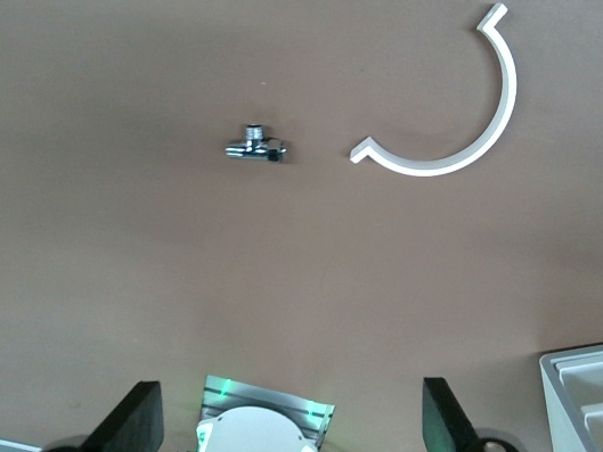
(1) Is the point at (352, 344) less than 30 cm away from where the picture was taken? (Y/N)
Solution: N
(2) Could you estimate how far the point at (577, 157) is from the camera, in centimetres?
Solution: 43.8 cm
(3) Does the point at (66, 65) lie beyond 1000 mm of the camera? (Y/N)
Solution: N
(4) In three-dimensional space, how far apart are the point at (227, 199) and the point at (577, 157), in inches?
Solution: 14.9 in
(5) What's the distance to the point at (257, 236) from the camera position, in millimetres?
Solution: 533 mm
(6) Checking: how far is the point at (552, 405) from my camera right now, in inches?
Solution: 21.7 in
